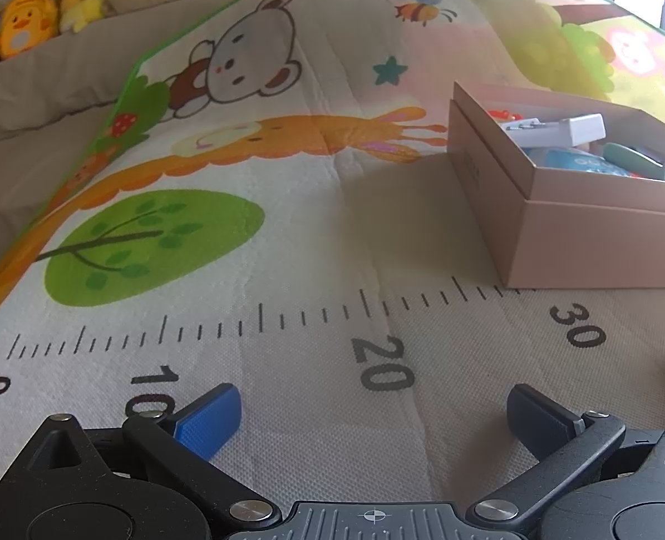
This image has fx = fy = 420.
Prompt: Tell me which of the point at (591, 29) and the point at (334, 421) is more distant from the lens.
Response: the point at (591, 29)

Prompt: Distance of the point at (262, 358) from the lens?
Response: 0.178 m

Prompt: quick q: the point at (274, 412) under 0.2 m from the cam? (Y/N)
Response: Y

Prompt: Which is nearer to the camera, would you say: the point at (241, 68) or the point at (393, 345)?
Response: the point at (393, 345)

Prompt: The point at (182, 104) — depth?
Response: 0.629 m

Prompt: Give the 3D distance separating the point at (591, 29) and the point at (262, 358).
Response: 0.587 m

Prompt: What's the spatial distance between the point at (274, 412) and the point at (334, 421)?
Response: 0.024 m

